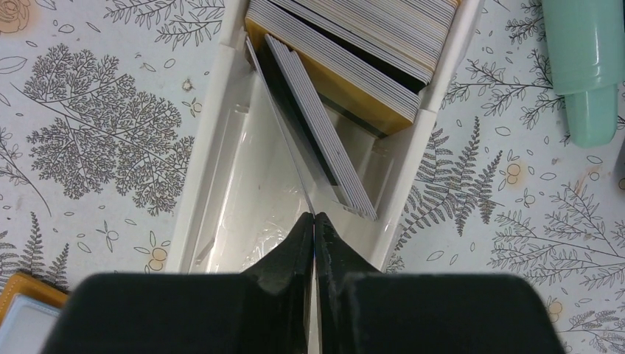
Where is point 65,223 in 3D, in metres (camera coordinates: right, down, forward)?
(-0.159, 0.027, 0.201)

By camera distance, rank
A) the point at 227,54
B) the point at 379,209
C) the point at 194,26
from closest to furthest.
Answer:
the point at 227,54
the point at 379,209
the point at 194,26

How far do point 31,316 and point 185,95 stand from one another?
16.8cm

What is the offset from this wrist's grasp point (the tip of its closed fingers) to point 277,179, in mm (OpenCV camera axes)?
(-23, -19, 49)

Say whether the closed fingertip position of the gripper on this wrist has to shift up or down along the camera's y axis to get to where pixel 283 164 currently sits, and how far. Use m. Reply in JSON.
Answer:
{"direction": "up", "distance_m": 0.028}

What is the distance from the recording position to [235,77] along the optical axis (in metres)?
0.142

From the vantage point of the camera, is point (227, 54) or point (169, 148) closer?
point (227, 54)

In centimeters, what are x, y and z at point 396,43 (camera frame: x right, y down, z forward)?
(3.5, -5.9, 13.7)

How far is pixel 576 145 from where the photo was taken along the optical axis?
19.4 centimetres

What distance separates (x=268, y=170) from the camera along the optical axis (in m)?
0.197

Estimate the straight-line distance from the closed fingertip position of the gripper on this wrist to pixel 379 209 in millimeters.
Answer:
32

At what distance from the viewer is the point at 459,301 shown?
0.031m

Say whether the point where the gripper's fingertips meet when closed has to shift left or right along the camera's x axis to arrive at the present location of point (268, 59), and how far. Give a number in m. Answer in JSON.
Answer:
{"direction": "left", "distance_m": 0.020}

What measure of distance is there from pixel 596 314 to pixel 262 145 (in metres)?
0.267

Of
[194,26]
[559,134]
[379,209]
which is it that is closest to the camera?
[379,209]

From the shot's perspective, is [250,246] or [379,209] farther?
[250,246]

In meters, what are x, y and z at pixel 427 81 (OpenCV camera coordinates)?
(0.048, -0.043, 0.137)

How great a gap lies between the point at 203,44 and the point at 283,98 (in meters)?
0.071

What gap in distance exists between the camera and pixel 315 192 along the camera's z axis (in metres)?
0.198

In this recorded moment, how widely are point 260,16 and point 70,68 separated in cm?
13.2

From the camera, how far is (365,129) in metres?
0.187

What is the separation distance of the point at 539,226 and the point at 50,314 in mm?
324

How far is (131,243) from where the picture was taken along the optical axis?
20.5cm

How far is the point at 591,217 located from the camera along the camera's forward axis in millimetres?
215

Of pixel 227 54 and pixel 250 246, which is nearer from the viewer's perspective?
pixel 227 54

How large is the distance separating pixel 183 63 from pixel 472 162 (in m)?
0.188

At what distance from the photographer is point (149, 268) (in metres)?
0.209
